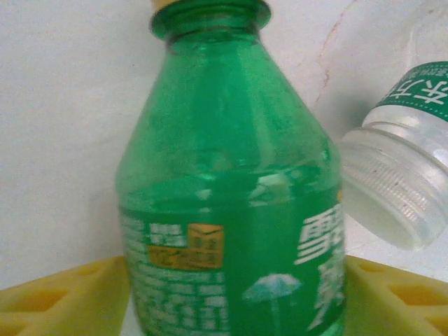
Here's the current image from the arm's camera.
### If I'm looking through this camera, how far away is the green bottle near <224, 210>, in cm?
5.0 centimetres

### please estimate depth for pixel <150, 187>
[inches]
2.2 inches

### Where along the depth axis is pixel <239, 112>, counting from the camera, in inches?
2.3 inches

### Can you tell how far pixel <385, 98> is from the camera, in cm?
8.9 centimetres

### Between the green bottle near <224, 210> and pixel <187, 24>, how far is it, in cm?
4.8 centimetres

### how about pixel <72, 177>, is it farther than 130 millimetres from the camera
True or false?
False

